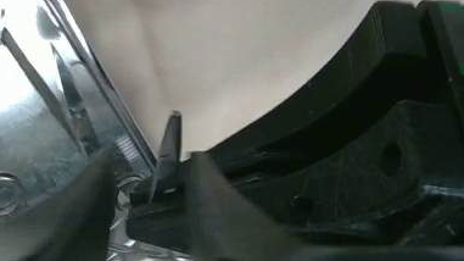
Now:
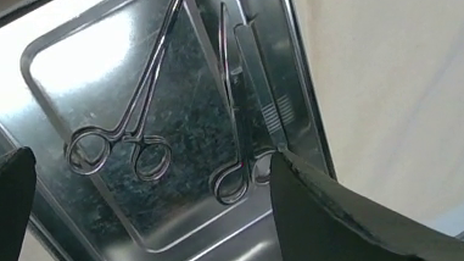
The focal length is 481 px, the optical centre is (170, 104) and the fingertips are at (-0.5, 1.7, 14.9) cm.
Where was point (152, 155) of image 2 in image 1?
[1, 190]
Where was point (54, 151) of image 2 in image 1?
out of view
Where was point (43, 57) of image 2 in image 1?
out of view
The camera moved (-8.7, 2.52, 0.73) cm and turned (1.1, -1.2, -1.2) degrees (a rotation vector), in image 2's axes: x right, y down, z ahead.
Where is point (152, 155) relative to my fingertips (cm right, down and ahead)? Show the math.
Match in image 1: (1, 190)
Lens distortion: small
Corrected for the turn = (1, 190) rotated by (-1.1, 1.2, 1.2) degrees = (10, 195)
Shift in x = 10 - 152 = -142 px
Pixels from centre = 10 - 170 = -160 px
Depth = (focal length * move right - pixels from centre * move ahead) / shift = (481 * (-8.7) - (-160) * 0.73) / (-142) = (-4184.7 - (-116.8)) / (-142) = -4067.9 / (-142) = 28.6 cm
Right of the camera = (x - centre x) * depth / focal length = (152 - 170) * 28.6 / 481 = -1.1 cm
Down from the camera = (y - centre y) * depth / focal length = (155 - 104) * 28.6 / 481 = 3.0 cm
From the fingertips = (right, down, depth) - fingertips = (-1.1, 3.0, 28.6) - (-0.5, 1.7, 14.9) = (-0.6, 1.3, 13.7) cm
Between the fingers? no
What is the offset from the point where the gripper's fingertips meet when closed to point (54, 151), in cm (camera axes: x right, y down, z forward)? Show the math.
Match in image 1: out of view, so can't triangulate
Depth by eye: about 25.9 cm
Right of the camera = (x - centre x) * depth / focal length = (54 - 170) * 25.9 / 481 = -6.2 cm
Down from the camera = (y - centre y) * depth / focal length = (151 - 104) * 25.9 / 481 = 2.5 cm
From the fingertips = (right, down, depth) - fingertips = (-6.2, 2.5, 25.9) - (-0.5, 1.7, 14.9) = (-5.7, 0.8, 11.0) cm
Between the fingers? no
